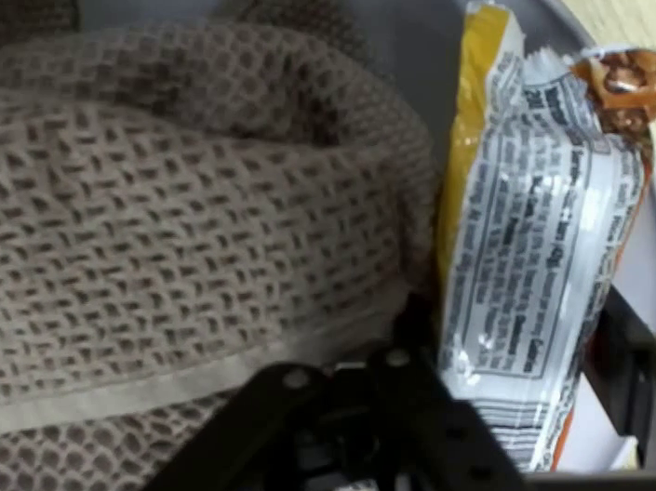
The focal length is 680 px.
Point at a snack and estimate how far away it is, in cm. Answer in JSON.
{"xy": [551, 141], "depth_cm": 12.5}
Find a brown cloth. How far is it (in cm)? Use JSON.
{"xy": [104, 216], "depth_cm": 13.1}
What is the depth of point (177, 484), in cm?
9.3
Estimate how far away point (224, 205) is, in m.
0.13
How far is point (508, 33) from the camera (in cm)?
13.2
